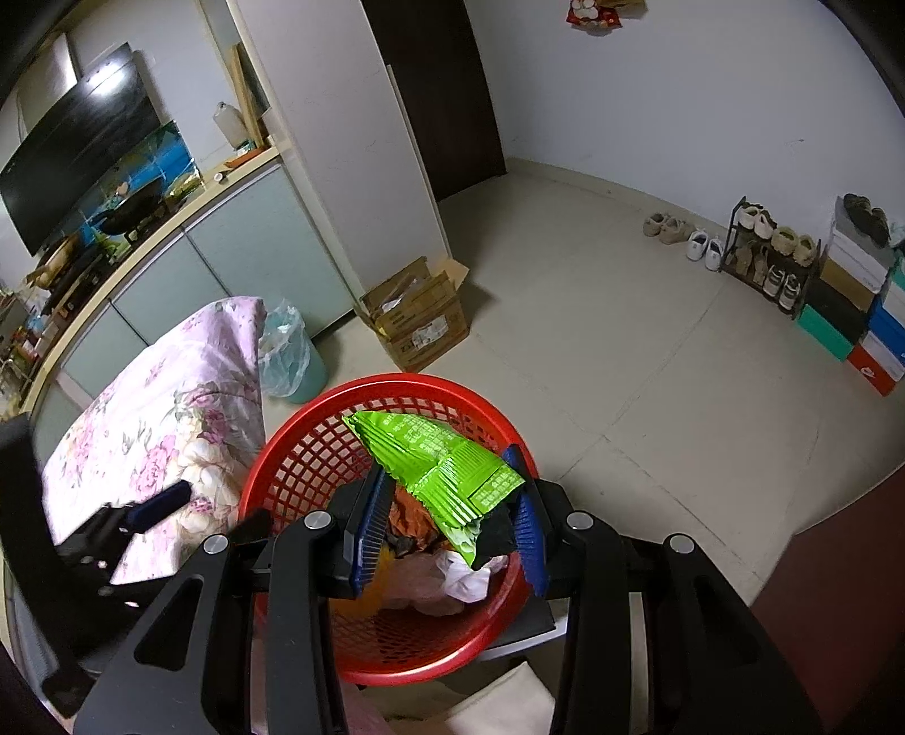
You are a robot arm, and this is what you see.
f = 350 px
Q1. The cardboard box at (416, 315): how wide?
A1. roughly 11.6 inches

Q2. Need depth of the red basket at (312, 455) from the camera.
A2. roughly 10.1 inches

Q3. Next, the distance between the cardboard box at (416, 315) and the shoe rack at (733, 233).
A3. roughly 51.4 inches

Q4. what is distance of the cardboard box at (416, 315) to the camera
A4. roughly 39.4 inches

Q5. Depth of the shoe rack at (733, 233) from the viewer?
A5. roughly 38.1 inches

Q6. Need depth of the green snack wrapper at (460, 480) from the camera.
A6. roughly 3.7 inches

